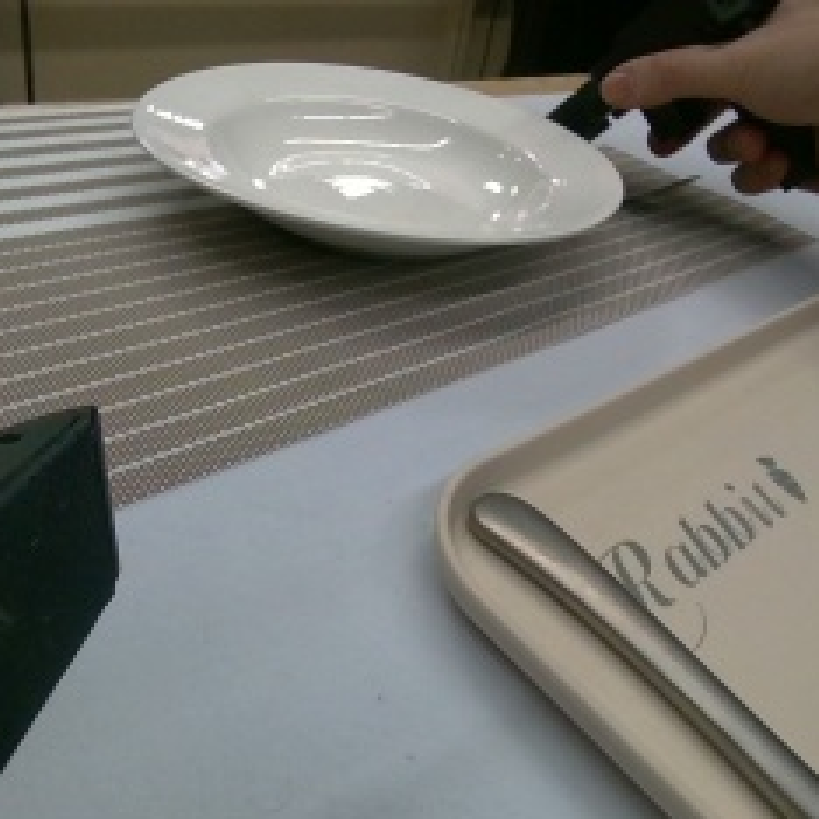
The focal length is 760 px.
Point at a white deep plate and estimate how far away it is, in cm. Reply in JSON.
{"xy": [393, 166], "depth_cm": 38.6}
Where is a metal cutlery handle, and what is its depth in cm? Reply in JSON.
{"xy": [512, 526], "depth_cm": 19.3}
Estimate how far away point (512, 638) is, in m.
0.161
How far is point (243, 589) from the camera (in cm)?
17.5
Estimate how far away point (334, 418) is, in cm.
23.0
